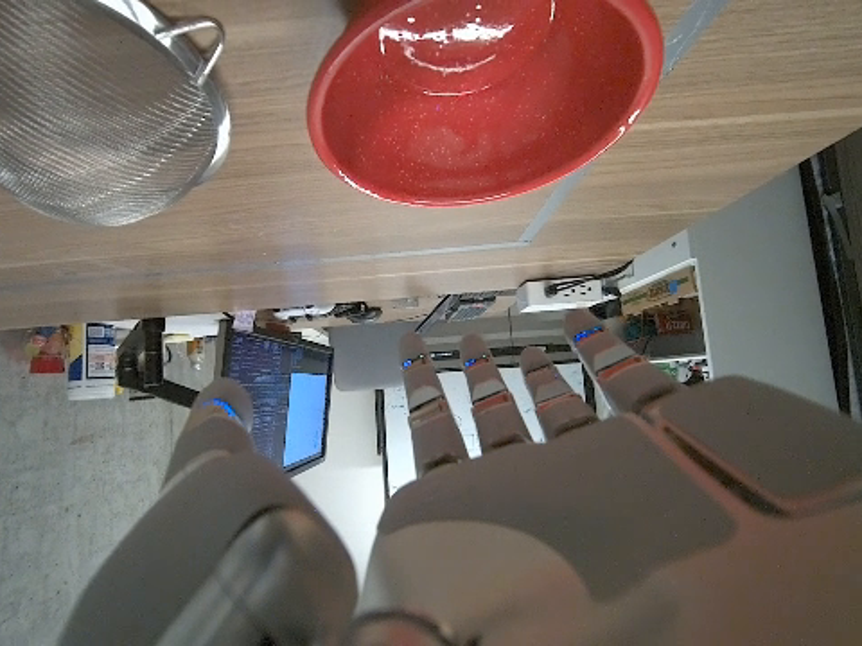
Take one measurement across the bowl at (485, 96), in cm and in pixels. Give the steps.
Real size ≈ 15.7 cm
Edge pixels: (307, 104), (647, 104)
Apparent size = 647 - 307 = 340 px
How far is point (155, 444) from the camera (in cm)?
169.4
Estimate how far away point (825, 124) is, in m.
0.32
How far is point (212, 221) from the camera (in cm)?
40.9
